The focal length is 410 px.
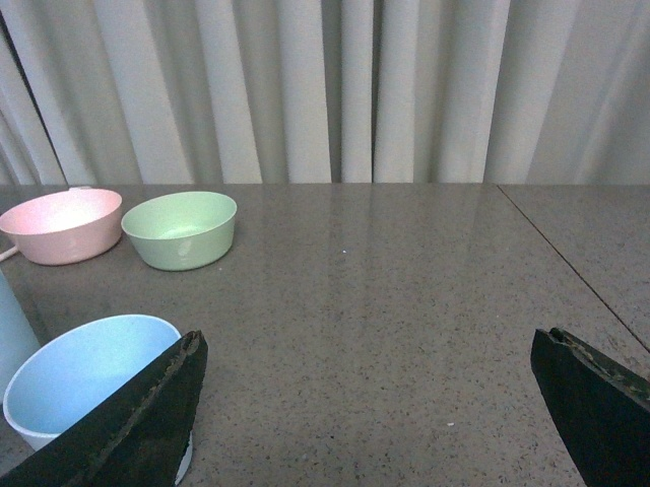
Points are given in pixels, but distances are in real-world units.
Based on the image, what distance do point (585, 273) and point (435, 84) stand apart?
1.117ft

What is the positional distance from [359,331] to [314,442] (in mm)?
109

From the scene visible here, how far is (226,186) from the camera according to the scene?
2.085ft

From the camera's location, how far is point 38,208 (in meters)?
0.478

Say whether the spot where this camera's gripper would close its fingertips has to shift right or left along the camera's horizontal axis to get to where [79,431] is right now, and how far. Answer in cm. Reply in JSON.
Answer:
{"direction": "left", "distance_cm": 4.8}

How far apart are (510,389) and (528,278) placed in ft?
0.510

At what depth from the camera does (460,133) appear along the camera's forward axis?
1.978 feet

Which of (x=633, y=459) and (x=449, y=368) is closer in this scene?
(x=633, y=459)

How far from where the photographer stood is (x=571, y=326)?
33.9 centimetres

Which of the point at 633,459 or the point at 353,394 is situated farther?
the point at 353,394

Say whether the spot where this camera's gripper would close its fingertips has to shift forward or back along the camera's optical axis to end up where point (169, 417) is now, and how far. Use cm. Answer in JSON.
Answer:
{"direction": "back", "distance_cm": 2.0}

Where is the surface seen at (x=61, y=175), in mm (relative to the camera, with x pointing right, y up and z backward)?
(-438, 122, -664)

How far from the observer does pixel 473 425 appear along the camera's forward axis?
0.258 metres

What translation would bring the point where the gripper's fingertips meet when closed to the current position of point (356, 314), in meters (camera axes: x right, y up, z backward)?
(0.020, -0.036, -0.257)

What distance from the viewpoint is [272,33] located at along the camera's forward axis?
559 millimetres

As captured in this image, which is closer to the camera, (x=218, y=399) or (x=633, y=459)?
(x=633, y=459)

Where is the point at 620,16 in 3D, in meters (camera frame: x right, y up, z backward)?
(0.389, 0.307, -0.531)

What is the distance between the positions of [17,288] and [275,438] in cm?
32.2

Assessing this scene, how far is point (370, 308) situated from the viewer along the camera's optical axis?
1.194ft

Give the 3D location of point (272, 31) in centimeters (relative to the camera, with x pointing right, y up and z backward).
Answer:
(-7.3, 30.1, -55.8)

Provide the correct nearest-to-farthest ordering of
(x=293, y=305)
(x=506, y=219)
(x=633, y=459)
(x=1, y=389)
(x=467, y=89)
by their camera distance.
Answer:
(x=633, y=459) → (x=1, y=389) → (x=293, y=305) → (x=506, y=219) → (x=467, y=89)

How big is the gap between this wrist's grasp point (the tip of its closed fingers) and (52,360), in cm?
19.0

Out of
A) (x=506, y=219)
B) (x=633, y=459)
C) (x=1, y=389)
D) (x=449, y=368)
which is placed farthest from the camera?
(x=506, y=219)

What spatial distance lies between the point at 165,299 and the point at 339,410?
0.666ft

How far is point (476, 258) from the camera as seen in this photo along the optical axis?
0.437 meters

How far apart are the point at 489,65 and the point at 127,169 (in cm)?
57.9

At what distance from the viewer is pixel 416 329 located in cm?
33.9
